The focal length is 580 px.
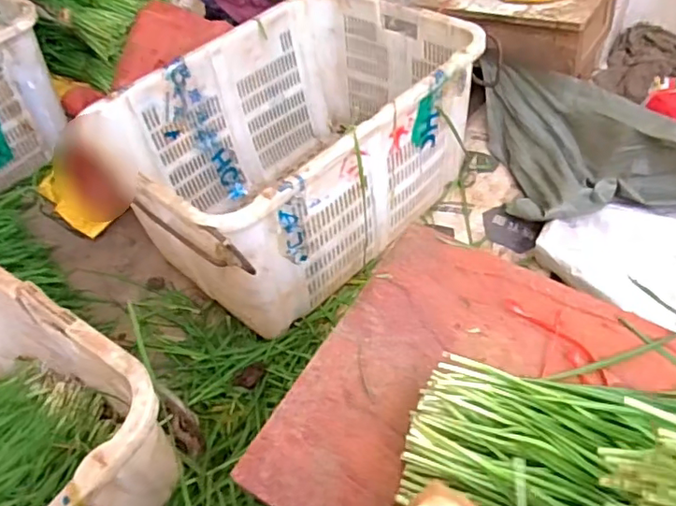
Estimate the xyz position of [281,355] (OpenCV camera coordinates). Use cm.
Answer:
(-10.0, 18.3, 104.1)

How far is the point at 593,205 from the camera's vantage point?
1.163 meters

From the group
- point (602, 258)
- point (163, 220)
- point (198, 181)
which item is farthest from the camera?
point (198, 181)

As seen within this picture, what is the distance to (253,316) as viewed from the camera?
1053mm

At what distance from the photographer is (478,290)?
27.07 inches

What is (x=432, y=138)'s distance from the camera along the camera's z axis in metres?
1.118

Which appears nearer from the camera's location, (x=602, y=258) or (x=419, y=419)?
(x=419, y=419)

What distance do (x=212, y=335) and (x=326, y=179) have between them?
1.338ft

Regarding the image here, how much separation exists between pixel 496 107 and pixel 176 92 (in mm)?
747

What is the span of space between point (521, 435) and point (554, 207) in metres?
0.723

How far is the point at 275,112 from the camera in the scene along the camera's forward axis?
54.85 inches

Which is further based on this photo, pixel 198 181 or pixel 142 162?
pixel 198 181

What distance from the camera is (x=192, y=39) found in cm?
149.5

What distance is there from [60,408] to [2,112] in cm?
76.2

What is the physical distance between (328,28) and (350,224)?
0.611 metres

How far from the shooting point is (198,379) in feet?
3.437

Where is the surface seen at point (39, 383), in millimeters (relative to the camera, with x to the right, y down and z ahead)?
(-474, 207, 936)

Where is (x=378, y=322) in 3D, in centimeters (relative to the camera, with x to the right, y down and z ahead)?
(4.5, 7.8, 65.5)

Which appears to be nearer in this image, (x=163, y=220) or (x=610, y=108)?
(x=163, y=220)

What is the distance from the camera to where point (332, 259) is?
3.492 ft

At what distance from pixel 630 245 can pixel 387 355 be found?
30.10 inches

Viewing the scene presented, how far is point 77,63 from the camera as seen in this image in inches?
64.16

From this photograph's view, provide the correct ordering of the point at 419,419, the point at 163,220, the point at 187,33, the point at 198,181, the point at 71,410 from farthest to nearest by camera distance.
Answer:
1. the point at 187,33
2. the point at 198,181
3. the point at 163,220
4. the point at 71,410
5. the point at 419,419
